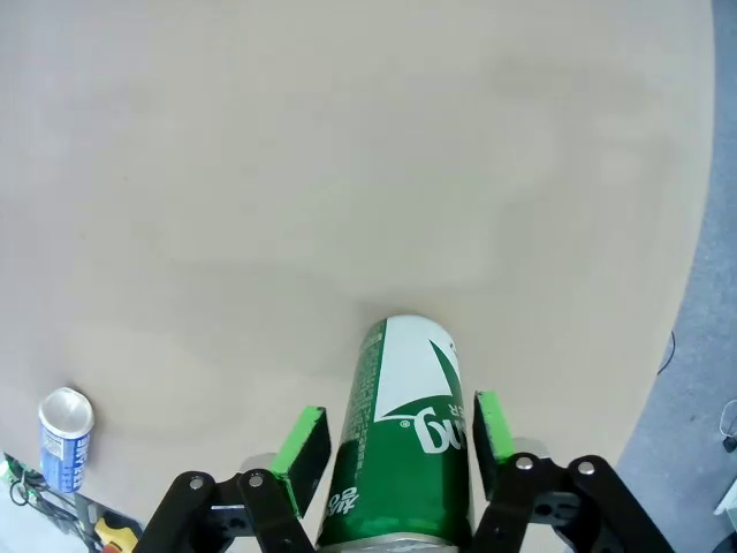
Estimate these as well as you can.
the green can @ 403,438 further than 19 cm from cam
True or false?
false

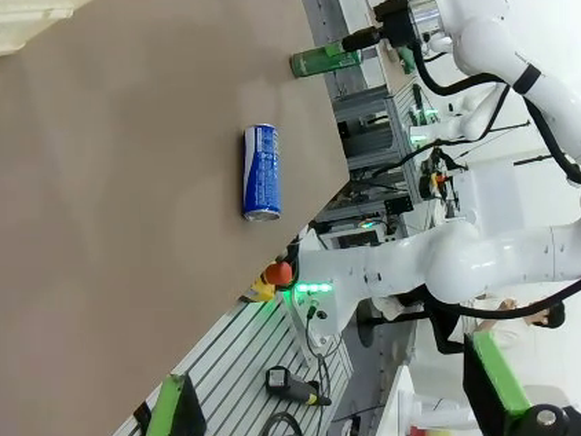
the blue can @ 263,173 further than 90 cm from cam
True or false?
false

